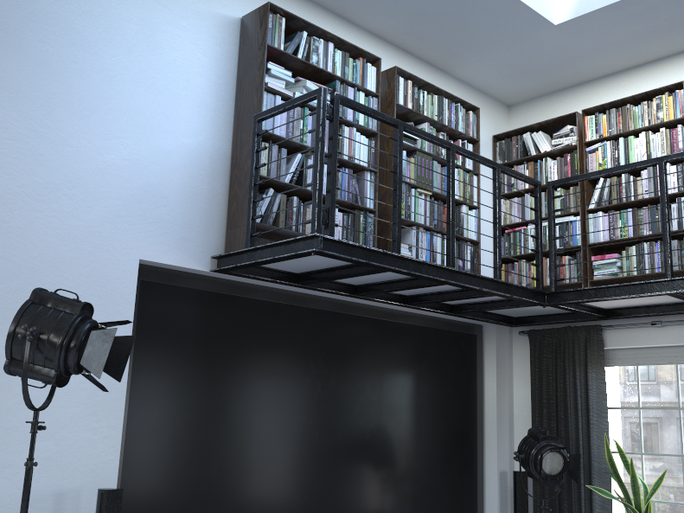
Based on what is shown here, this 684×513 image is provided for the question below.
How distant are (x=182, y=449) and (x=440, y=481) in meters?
2.36

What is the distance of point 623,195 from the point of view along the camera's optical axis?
589 centimetres

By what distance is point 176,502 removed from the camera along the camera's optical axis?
443 centimetres

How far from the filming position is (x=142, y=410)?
14.3 feet

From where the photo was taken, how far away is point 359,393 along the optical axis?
18.1 feet

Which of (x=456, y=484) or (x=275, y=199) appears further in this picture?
(x=456, y=484)

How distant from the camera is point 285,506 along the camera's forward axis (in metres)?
4.94

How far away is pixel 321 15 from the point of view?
5581mm

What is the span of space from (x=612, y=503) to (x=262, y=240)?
3492mm

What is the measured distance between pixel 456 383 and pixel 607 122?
2455mm

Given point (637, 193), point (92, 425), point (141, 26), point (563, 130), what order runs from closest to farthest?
point (92, 425), point (141, 26), point (637, 193), point (563, 130)

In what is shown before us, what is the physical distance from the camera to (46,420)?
3.86 m

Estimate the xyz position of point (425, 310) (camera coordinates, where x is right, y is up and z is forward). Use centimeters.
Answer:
(65, -41, 590)

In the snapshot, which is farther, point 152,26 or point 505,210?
point 505,210

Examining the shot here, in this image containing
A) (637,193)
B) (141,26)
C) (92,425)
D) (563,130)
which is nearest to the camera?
(92,425)

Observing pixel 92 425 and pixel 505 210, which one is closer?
pixel 92 425

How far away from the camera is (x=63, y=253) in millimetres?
4032

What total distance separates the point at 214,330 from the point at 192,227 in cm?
65

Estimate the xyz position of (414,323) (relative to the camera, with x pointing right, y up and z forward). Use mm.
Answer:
(573, -530, 6024)

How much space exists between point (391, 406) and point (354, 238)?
1398mm

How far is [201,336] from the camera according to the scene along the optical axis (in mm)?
4677

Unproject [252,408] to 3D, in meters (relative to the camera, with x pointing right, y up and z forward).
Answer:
(-0.56, -0.96, 4.87)

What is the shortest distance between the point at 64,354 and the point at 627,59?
5.00 meters
